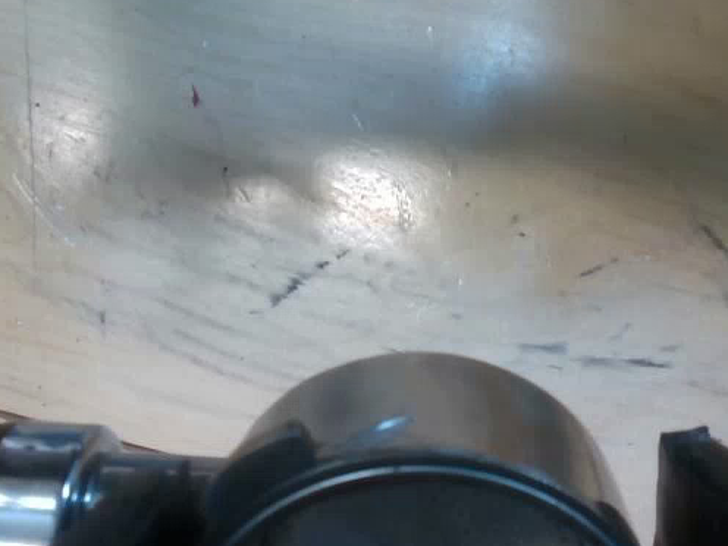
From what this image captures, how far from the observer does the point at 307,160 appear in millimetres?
264

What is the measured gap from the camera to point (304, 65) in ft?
0.837

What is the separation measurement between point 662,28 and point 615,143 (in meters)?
0.030

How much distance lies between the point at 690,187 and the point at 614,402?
67mm

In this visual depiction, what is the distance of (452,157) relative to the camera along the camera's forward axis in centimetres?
25.2

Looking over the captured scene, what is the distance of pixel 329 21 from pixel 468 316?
0.092 m

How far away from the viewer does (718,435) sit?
0.255 m

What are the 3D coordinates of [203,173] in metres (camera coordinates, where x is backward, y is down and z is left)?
(-0.274, -0.030, 0.048)

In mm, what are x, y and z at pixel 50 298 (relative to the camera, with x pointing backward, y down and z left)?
(-302, 9, 103)

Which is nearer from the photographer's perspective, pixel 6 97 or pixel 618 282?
pixel 618 282

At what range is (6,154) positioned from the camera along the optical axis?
0.290 metres

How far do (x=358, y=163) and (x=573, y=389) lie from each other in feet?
0.301

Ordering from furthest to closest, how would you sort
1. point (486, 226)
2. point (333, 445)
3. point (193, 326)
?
1. point (193, 326)
2. point (486, 226)
3. point (333, 445)

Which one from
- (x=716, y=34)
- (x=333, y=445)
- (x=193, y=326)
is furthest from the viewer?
(x=193, y=326)

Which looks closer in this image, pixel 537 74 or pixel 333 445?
pixel 333 445

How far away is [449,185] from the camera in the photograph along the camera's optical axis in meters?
0.254

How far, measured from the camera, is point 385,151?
0.256 meters

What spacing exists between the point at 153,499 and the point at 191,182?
193 millimetres

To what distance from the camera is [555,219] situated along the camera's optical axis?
24.9 centimetres

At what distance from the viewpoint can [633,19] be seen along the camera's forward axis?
22.9 centimetres

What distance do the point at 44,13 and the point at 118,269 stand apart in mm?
78

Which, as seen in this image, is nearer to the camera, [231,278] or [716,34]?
[716,34]

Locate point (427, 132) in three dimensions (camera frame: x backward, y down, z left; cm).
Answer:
(-25.1, -3.9, -1.8)
